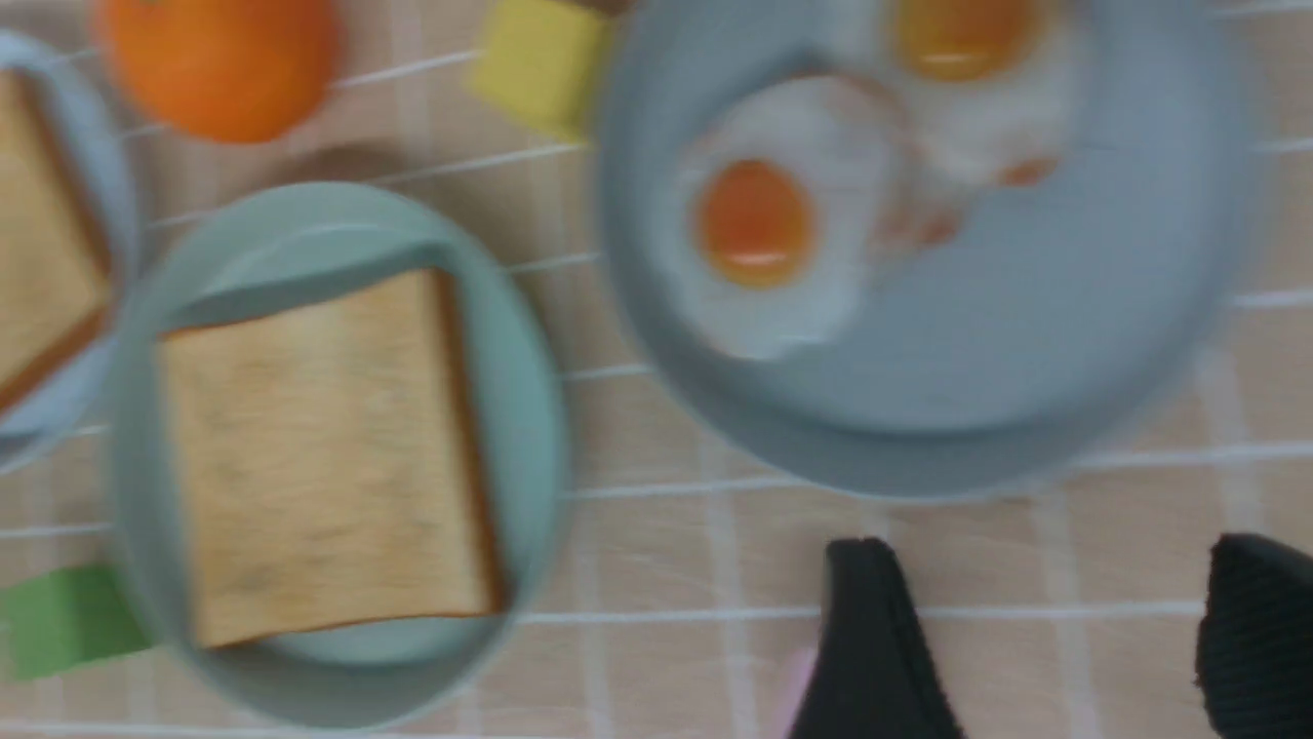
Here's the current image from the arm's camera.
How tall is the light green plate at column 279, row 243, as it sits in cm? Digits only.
1.8
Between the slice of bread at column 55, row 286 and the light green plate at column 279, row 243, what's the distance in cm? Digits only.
9.4
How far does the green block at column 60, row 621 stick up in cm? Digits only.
3.3
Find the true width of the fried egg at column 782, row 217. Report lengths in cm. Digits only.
9.0
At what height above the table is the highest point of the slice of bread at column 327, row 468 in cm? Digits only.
2.0
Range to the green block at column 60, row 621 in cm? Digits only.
33.4
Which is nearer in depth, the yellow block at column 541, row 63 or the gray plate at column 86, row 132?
yellow block
